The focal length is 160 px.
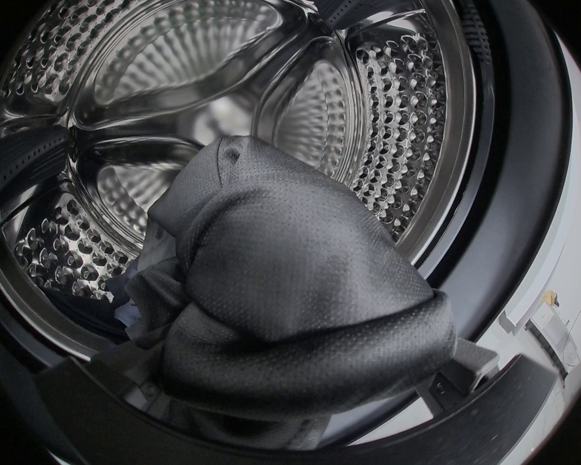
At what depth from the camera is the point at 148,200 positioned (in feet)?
0.666

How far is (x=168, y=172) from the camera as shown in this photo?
0.617ft

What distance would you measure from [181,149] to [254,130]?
0.326ft

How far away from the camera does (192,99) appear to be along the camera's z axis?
0.145 metres

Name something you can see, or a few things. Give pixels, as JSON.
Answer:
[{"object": "garment", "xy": [292, 289]}, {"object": "steel drum", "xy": [178, 62]}]

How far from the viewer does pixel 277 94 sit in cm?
17.7

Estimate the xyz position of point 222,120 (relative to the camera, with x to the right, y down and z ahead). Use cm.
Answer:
(-8.5, -13.9, 17.1)

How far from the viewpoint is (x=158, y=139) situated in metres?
0.155

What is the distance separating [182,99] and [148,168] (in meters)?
0.105

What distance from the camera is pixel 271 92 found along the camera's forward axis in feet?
0.557

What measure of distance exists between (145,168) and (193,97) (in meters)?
0.116

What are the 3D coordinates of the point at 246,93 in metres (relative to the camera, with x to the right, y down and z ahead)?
(-0.055, -0.172, 0.160)

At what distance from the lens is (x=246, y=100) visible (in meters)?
0.165

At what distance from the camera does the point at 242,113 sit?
172 millimetres

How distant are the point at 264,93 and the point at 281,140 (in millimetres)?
70
